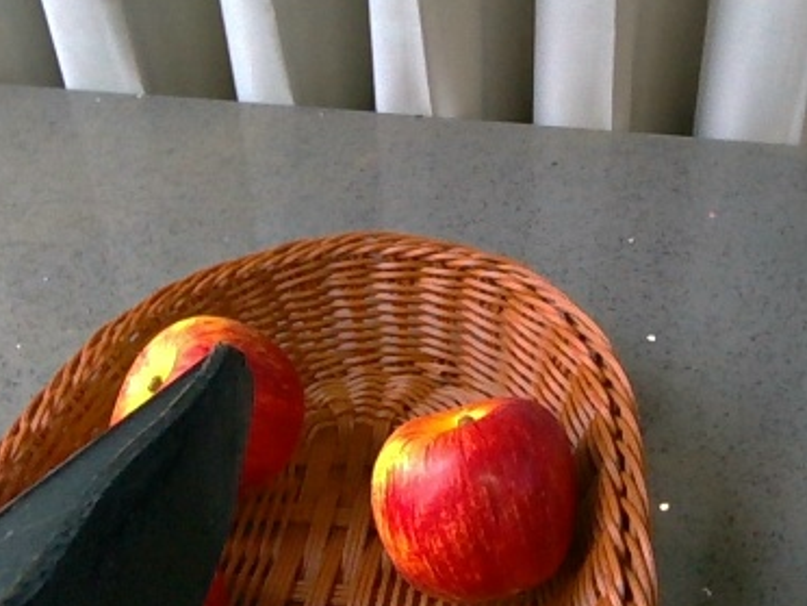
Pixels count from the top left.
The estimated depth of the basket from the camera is 434 mm.
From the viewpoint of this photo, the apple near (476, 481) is 284 mm away.
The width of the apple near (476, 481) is 71 mm.
